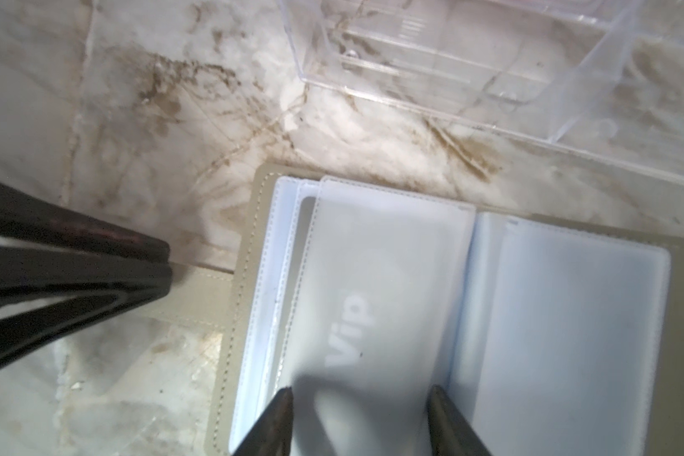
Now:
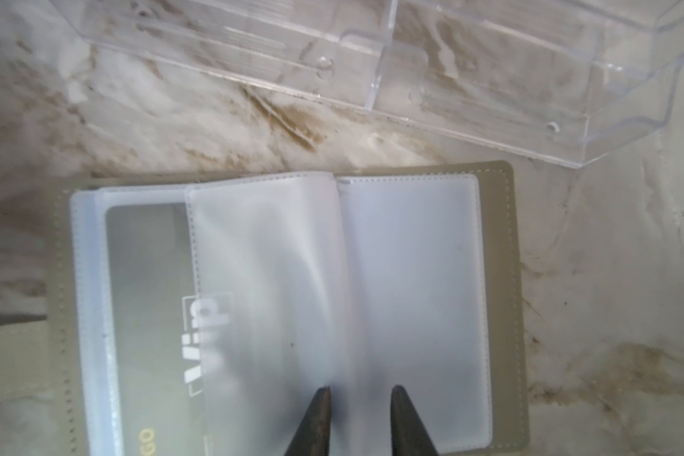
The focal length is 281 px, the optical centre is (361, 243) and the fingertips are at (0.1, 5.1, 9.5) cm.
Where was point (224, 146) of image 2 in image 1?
[403, 172]
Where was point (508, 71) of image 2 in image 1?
out of view
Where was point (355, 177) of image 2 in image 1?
[524, 220]
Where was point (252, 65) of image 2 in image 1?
[437, 98]
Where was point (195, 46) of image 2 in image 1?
[388, 83]
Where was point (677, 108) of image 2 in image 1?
out of view
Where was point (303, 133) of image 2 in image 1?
[478, 163]
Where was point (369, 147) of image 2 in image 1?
[546, 181]
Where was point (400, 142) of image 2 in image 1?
[581, 177]
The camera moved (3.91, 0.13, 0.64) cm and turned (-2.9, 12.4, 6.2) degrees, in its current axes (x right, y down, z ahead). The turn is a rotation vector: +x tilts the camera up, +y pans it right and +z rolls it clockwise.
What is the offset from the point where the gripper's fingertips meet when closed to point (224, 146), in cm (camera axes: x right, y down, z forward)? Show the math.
Match in image 1: (403, 172)
Lens distortion: small
With the camera's turn undone = (403, 172) rotated by (2.9, -12.4, -6.2) degrees = (333, 156)
Parallax in x = 333 - 224 = 109 px
Pixels from centre = 333 - 361 = -28 px
Depth = (focal length · move right - pixels from centre · move ahead) / parallax = (281 · 3.91 - (-28) · 0.64) / 109 = (1098.71 - (-17.92)) / 109 = 1116.63 / 109 = 10.2 cm
Right of the camera ≈ -5.0 cm
Down from the camera ≈ -3.3 cm
Offset = (right, down, depth) - fingertips = (-5.0, -3.3, 10.2) - (0.1, 5.1, 9.5) = (-5.1, -8.4, 0.7) cm
Between the fingers? no
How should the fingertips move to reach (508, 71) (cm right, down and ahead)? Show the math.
Match in image 1: out of view, so can't triangulate
Estimated depth ≈ 11.8 cm
Right of the camera ≈ 6.2 cm
Down from the camera ≈ -6.8 cm
Offset = (right, down, depth) - fingertips = (6.2, -6.8, 11.8) - (0.1, 5.1, 9.5) = (6.1, -11.9, 2.3) cm
Between the fingers? no
